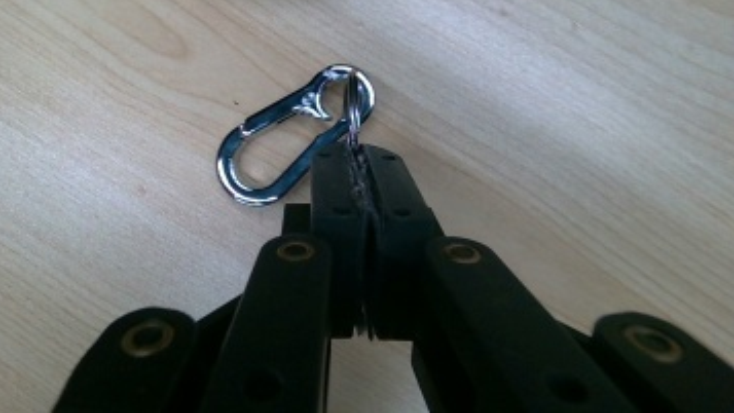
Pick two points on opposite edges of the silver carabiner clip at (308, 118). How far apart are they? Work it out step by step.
Physical size ~ 5.0 cm
Opposite edges: (226, 189), (362, 73)
Apparent size = sqrt((362 - 226)**2 + (189 - 73)**2) = 179 px
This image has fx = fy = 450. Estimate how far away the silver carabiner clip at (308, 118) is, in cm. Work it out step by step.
Depth = focal length * physical size / apparent size = 450 * 5.0 / 179 = 12.6 cm
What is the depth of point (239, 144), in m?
0.126
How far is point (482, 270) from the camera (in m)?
0.070
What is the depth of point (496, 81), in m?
0.125
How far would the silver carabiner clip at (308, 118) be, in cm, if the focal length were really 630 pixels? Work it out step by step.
Depth = focal length * physical size / apparent size = 630 * 5.0 / 179 = 17.6 cm
